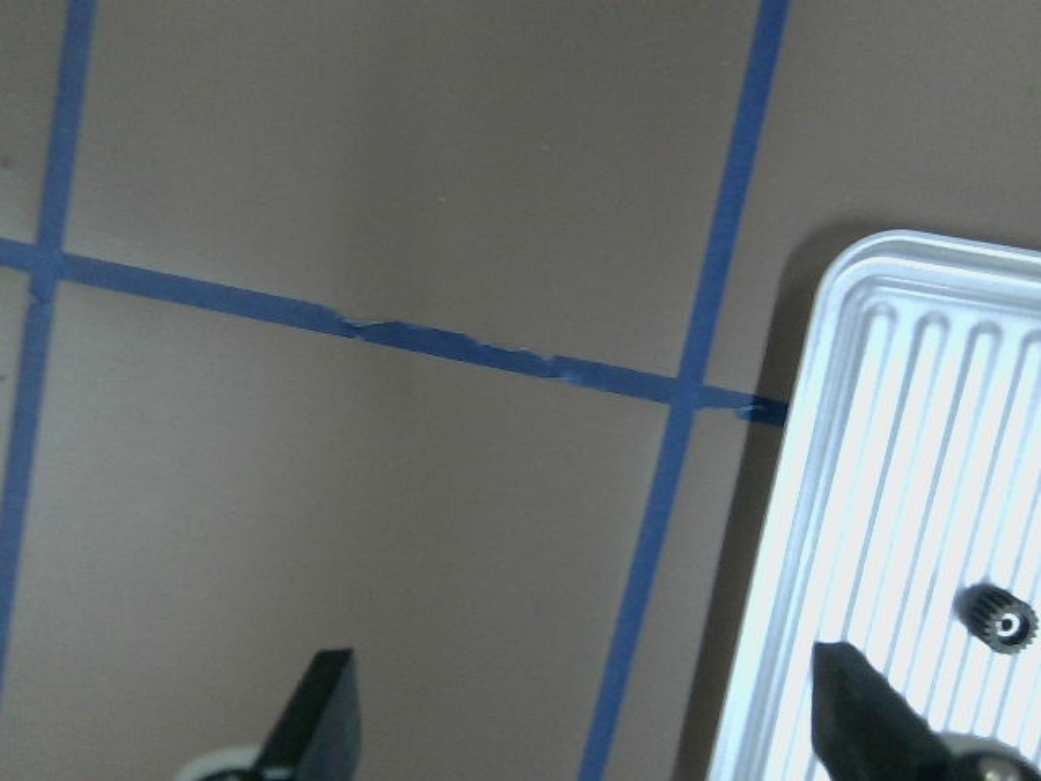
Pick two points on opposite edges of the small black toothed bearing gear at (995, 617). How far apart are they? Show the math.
Real size: about 2.1 cm
Endpoints: (979, 639), (1012, 595)
Apparent size = sqrt((1012 - 979)^2 + (639 - 595)^2) = 55 px
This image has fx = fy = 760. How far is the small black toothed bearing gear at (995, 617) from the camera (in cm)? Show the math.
Distance = focal length * real size / apparent size = 760 * 2.1 / 55 = 29.0 cm
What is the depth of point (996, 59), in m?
0.264
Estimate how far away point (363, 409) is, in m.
0.281
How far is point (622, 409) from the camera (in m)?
0.281
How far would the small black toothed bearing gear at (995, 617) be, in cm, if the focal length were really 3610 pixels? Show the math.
Distance = focal length * real size / apparent size = 3610 * 2.1 / 55 = 137.8 cm
